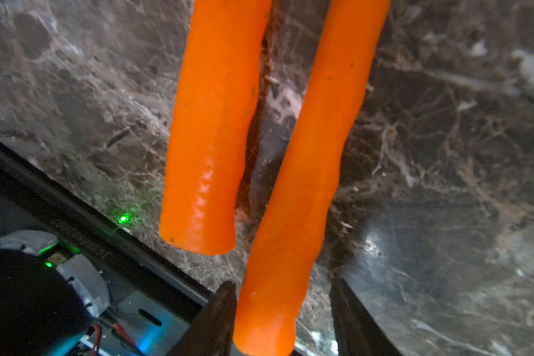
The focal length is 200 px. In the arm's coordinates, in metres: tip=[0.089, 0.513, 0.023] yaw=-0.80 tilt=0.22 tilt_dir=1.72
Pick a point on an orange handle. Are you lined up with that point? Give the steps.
Orange handle: pixel (198, 128)
Going straight down, the gripper lands at: (285, 291)
Error right in the picture: about -0.027 m
Error up in the picture: about 0.071 m
Picture right, in the arm's axes = (cos(yaw), sin(yaw)) = (cos(-0.80), sin(-0.80)) = (0.697, -0.717)
Picture up, in the arm's axes = (-sin(yaw), cos(yaw)) = (0.717, 0.697)
Move = error right * picture right + error up * picture up = -0.027 * (0.697, -0.717) + 0.071 * (0.717, 0.697) = (0.032, 0.069) m
Target = tip + move = (0.089, 0.513) + (0.032, 0.069) = (0.121, 0.582) m
Length of the move = sqrt(0.032^2 + 0.069^2) = 0.076 m
Lined up (within 0.02 m)? 0.076 >= 0.02, so no
